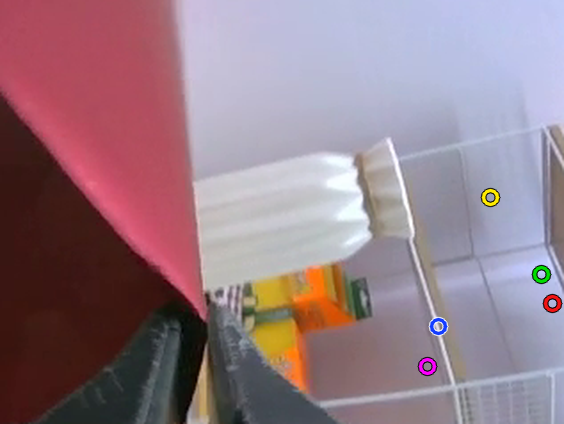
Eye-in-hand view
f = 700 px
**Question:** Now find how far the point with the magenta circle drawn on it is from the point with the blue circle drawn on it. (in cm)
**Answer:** 22.5cm

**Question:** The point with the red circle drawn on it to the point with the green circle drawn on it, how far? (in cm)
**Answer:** 4.6cm

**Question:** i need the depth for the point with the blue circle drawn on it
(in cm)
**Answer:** 66.0cm

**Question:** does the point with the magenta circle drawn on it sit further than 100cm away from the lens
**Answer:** no

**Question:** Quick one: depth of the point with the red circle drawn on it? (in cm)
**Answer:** 89.4cm

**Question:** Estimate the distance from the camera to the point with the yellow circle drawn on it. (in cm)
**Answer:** 89.5cm

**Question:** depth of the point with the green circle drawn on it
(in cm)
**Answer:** 92.7cm

